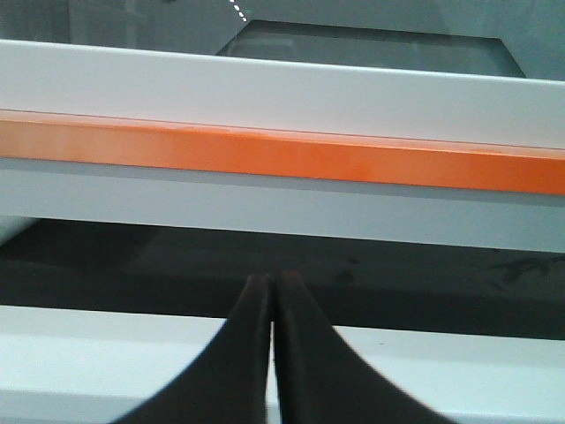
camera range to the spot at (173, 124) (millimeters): 240
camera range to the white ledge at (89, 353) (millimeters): 247
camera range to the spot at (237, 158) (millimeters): 227
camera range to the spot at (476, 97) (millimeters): 240
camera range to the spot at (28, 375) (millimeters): 232
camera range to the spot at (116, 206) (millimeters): 251
